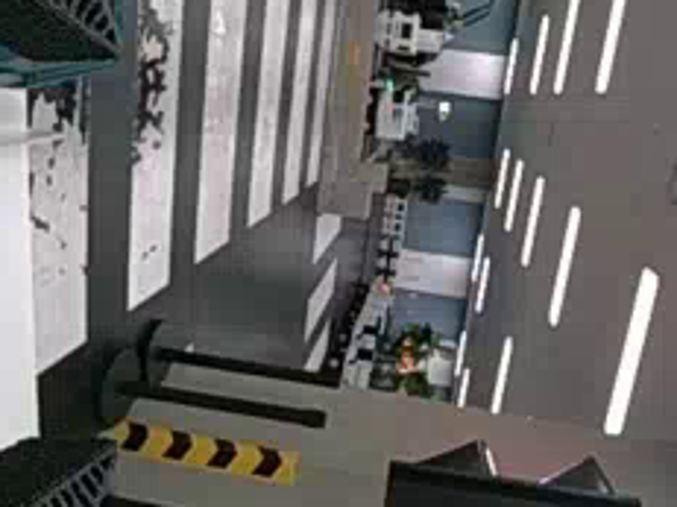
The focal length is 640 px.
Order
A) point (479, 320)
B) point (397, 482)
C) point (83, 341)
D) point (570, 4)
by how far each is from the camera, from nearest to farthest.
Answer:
point (397, 482) → point (83, 341) → point (570, 4) → point (479, 320)

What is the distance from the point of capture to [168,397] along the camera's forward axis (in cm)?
257.3

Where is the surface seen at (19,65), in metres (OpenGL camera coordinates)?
(-0.202, 0.119, -0.407)

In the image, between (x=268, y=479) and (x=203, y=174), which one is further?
(x=203, y=174)

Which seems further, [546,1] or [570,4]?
[546,1]

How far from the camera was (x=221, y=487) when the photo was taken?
266.8 centimetres

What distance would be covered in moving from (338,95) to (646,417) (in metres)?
4.462

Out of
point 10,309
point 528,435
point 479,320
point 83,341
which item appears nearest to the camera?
point 10,309

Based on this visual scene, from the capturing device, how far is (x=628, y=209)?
15.544 ft

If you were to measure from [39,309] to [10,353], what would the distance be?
1501 mm

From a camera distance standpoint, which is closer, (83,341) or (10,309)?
(10,309)

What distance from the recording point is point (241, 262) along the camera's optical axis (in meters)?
4.267

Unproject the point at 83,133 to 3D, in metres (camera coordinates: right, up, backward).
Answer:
(-0.850, 0.402, -2.146)

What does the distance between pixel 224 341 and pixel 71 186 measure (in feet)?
7.139

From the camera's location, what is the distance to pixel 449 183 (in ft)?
50.908

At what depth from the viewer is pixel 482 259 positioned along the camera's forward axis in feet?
45.973

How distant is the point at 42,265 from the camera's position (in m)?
2.026

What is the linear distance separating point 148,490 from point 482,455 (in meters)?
1.491

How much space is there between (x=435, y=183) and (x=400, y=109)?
20.081ft

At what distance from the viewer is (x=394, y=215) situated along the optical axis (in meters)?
15.640

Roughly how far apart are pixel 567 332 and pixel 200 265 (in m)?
3.926

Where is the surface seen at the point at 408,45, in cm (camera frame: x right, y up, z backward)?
(101.2, 298.4, -905.0)

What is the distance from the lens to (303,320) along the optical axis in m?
7.124
